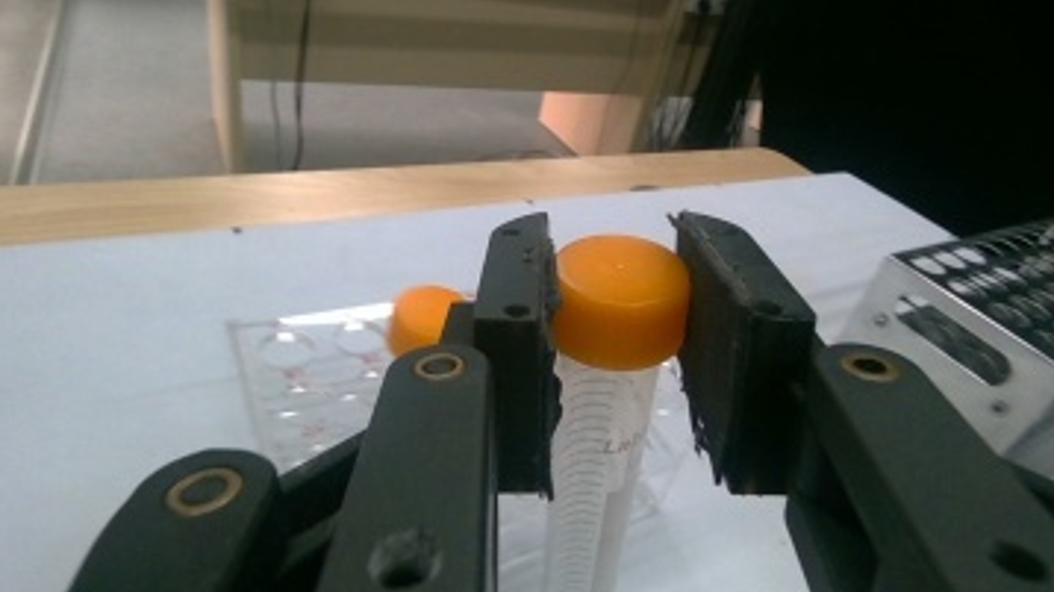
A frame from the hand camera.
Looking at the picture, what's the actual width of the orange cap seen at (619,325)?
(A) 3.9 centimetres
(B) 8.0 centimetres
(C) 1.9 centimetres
C
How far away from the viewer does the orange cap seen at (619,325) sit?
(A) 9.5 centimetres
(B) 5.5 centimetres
A
